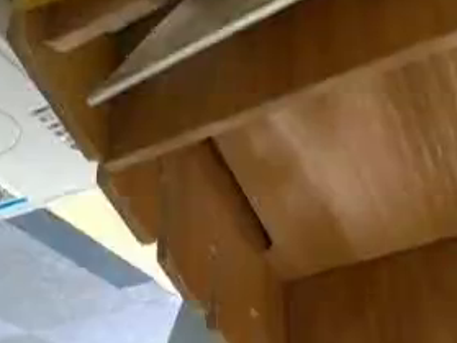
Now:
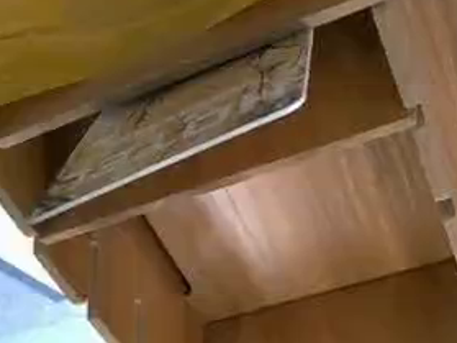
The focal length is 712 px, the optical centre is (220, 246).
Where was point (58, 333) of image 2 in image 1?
[121, 319]
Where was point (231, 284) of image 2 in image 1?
[316, 236]
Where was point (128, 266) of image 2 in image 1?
[203, 208]
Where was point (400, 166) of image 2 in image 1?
out of view
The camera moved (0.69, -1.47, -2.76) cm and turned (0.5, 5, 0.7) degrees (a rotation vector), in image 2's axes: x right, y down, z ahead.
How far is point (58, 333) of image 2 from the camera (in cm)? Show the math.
Same point in image 1: (121, 319)
Lens distortion: small
Without the rotation = (121, 319) rotated by (-0.5, -5, -0.7) degrees = (58, 328)
Shift in y = 328 − 333 = -5 px, too small to triangulate
Depth ≈ 234.7 cm
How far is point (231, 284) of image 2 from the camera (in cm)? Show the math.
Same point in image 1: (316, 236)
Lens distortion: small
Without the rotation = (316, 236) rotated by (-0.5, -5, -0.7) degrees = (253, 241)
Shift in y = 241 − 284 = -43 px
Pixels from centre = 241 − 246 = -5 px
Depth = (focal length × move down − pixels from centre × move ahead) ÷ shift = (712 × (-1.47) − (-5) × (-2.76)) ÷ (-43) = (-1046.64 − 13.8) ÷ (-43) = -1060.44 ÷ (-43) = 24.7 cm
